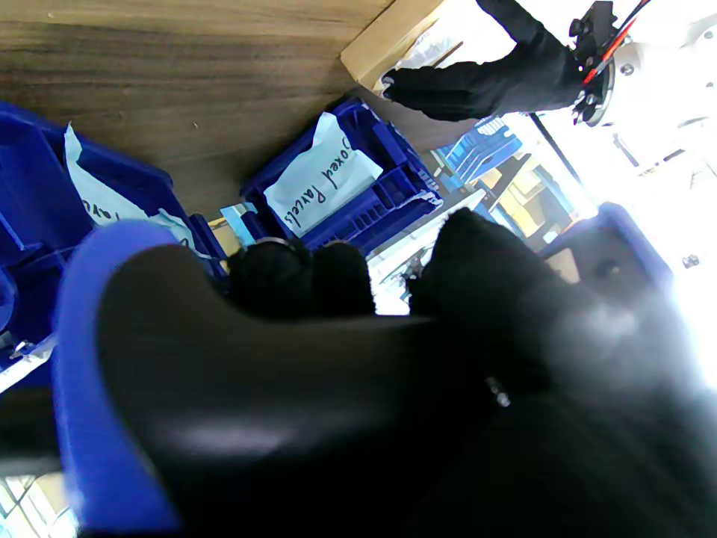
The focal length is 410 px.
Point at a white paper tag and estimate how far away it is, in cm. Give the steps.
Location: (331, 172)
Opposite edges: (275, 212), (350, 146)
Size in the image = sqrt((350 - 275)**2 + (212 - 146)**2) = 100 px
Real size ~ 12.4 cm
Distance from the camera = focal length * real size / size in the image = 410 * 12.4 / 100 = 50.8 cm
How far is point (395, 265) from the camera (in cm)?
82.3
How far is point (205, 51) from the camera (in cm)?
29.5
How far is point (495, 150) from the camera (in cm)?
109.2
